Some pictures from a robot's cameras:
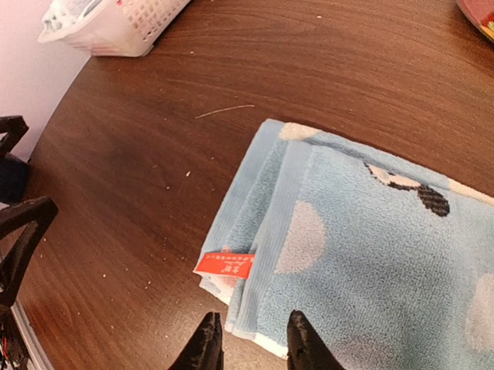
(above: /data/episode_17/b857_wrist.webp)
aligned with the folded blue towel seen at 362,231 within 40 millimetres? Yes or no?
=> no
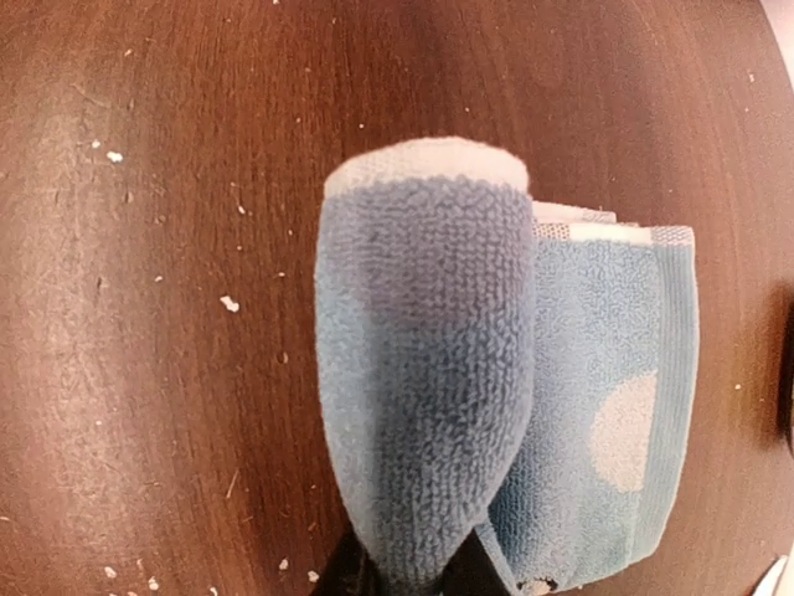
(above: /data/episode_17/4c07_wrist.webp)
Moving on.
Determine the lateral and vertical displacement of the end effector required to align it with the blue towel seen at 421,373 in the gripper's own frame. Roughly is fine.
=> right 1 millimetre, then up 50 millimetres
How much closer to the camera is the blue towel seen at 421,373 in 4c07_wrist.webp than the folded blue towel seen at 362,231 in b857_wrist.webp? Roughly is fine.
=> 63 millimetres
